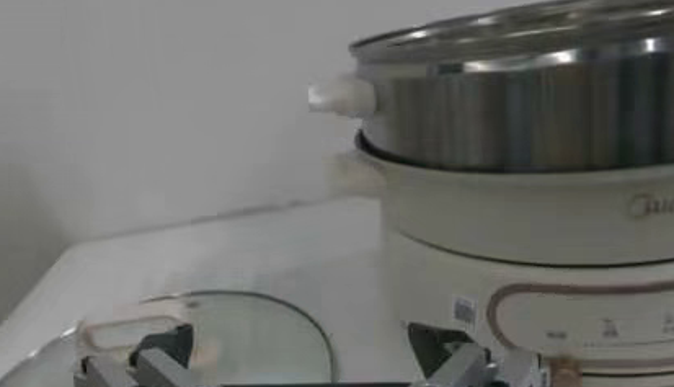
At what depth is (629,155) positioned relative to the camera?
28.3 cm

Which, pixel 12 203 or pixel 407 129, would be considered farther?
pixel 12 203

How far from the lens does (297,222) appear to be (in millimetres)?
692

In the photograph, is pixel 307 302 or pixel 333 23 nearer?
pixel 307 302

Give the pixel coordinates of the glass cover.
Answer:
(270, 333)

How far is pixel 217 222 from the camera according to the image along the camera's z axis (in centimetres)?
73.4

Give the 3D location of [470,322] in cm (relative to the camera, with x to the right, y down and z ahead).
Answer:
(8.3, 8.1, 34.8)

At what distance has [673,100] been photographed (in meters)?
0.27

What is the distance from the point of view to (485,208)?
0.32 meters

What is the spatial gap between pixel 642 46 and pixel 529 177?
76 mm

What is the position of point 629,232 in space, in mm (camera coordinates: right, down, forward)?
(149, 20, 296)

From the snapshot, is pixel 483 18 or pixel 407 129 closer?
pixel 407 129

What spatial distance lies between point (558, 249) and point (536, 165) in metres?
0.05

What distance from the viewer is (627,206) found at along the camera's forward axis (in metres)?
0.29

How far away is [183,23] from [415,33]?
33.2cm

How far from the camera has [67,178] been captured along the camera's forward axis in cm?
71.4

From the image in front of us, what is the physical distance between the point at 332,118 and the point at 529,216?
45.7 centimetres

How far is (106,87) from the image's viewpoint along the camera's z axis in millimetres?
686
